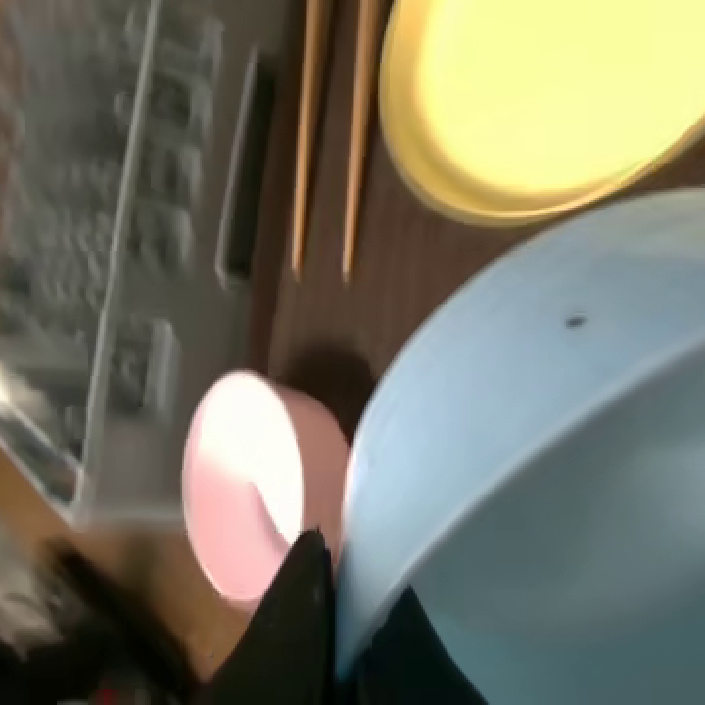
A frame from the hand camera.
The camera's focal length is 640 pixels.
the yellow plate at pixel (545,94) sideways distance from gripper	89 mm to the right
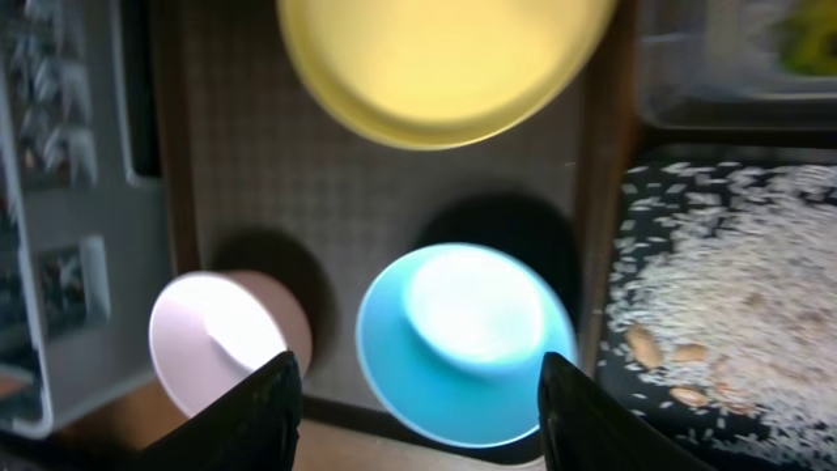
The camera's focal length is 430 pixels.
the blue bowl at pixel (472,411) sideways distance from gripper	35 mm to the right
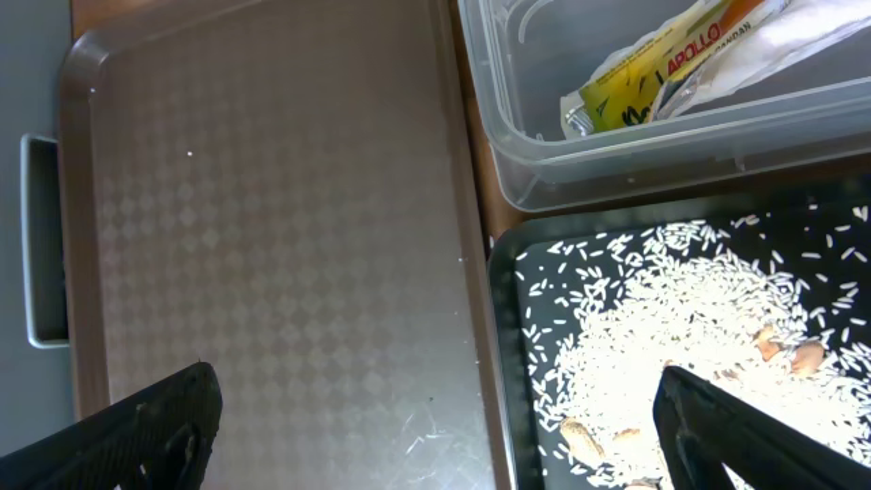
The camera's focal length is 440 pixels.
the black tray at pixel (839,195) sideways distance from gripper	193 mm to the right
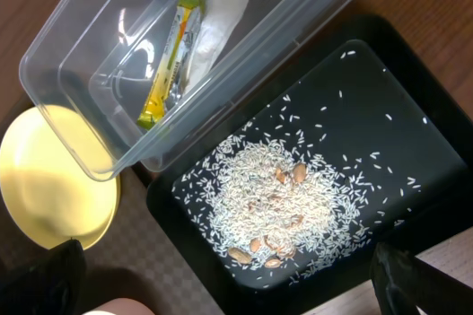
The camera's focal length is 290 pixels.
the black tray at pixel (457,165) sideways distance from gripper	200 mm to the right
